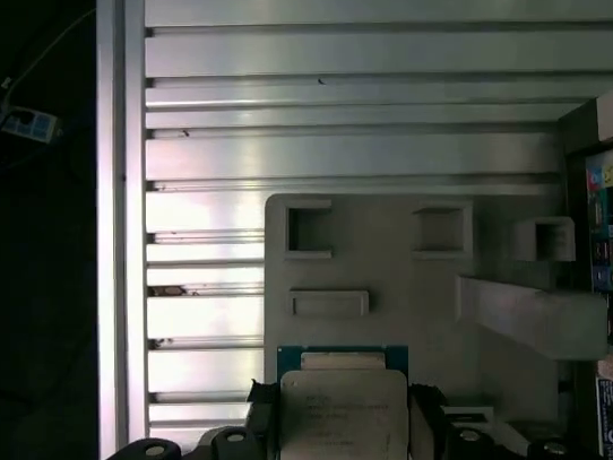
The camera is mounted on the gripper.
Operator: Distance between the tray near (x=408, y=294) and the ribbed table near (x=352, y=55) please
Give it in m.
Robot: 0.186 metres
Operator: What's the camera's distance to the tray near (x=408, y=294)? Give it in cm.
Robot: 32.9 centimetres
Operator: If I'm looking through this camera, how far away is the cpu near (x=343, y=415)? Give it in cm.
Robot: 14.7 centimetres
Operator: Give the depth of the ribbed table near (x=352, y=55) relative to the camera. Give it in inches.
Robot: 13.5 inches
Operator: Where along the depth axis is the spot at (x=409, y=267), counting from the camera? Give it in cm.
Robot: 32.9 centimetres
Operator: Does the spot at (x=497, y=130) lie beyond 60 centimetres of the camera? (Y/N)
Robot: N
